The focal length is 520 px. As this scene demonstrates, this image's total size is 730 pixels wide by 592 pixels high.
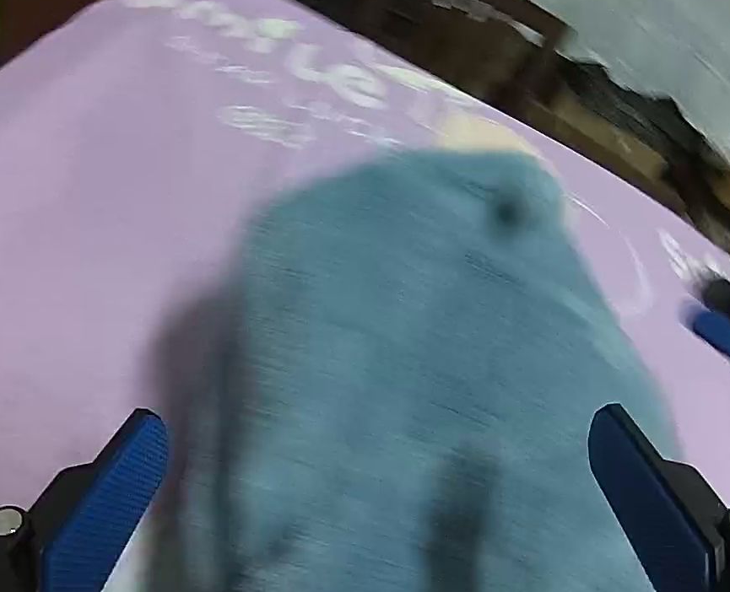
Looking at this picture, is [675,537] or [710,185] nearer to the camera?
[675,537]

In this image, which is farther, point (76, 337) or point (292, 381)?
point (76, 337)

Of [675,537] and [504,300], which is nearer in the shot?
[675,537]

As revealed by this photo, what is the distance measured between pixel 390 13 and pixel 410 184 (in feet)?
2.633

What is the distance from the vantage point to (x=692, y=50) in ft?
2.934

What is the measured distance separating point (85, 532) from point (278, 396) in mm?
66

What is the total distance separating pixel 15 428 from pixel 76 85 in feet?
0.725

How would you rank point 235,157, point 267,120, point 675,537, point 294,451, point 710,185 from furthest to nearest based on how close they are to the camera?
point 710,185
point 267,120
point 235,157
point 294,451
point 675,537

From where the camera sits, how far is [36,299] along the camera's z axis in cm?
18.8

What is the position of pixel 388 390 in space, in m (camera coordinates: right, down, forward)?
(0.006, 0.025, 0.138)

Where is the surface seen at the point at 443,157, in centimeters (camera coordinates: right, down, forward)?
(2.8, -5.0, 18.2)

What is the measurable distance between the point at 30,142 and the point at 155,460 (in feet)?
0.720

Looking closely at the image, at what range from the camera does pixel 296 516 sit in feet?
0.384

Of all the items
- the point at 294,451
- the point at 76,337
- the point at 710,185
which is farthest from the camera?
the point at 710,185

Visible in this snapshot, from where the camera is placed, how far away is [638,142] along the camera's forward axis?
3.708ft

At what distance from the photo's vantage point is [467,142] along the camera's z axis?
0.446 metres

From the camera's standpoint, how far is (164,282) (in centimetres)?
22.6

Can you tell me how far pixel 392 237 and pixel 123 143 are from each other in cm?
19.1

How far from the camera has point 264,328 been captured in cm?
14.1

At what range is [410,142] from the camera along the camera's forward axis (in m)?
0.398

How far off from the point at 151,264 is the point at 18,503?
0.126 m

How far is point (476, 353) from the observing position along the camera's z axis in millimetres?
146

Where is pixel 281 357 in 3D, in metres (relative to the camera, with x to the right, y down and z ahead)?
(-0.022, 0.017, 0.136)
